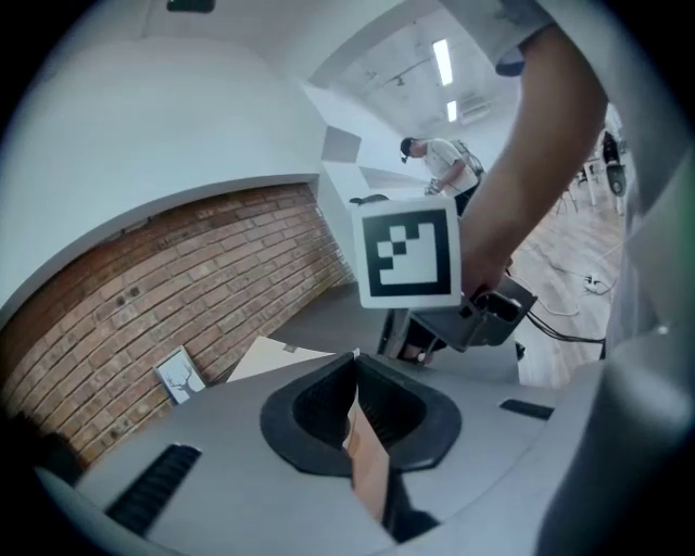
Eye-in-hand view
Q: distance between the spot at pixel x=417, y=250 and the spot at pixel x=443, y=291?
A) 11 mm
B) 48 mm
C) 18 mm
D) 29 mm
D
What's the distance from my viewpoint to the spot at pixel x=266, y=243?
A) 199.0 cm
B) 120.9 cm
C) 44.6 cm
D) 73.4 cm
D
